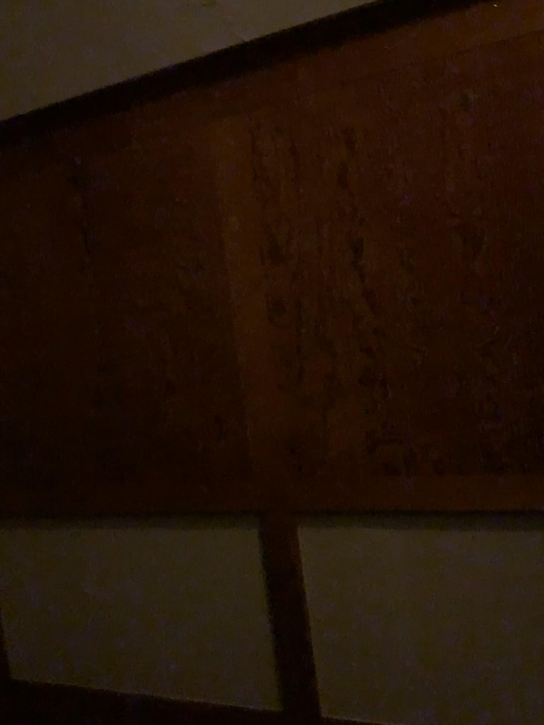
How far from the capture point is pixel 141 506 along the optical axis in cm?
204

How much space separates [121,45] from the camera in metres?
1.95

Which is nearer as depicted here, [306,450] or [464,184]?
[464,184]

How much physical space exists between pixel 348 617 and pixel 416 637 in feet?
0.67

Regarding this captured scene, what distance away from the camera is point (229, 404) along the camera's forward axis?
1.89m

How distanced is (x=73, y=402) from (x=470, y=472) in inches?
52.6

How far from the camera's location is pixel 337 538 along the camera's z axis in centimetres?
184

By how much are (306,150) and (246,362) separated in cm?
64

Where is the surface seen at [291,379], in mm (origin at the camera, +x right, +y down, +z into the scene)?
(63, 74, 1811)

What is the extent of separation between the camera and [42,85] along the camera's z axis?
207 centimetres

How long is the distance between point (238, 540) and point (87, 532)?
609 mm

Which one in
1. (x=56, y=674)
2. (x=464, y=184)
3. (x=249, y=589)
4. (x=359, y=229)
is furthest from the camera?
(x=56, y=674)

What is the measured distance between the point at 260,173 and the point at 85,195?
0.63 metres

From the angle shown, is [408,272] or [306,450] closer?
[408,272]

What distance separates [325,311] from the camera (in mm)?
1756

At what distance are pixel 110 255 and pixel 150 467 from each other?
0.71 metres

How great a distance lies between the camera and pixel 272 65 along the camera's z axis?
1.74 m

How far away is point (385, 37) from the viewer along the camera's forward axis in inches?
63.3

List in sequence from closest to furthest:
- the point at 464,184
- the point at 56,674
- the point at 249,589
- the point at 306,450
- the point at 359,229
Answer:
the point at 464,184
the point at 359,229
the point at 306,450
the point at 249,589
the point at 56,674

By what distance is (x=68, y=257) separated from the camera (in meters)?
2.06

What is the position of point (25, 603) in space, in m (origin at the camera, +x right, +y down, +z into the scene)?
(-0.92, 0.94, 2.29)

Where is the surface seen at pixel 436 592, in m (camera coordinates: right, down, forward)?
(0.47, 0.68, 1.73)

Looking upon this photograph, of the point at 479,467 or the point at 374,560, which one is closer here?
the point at 479,467
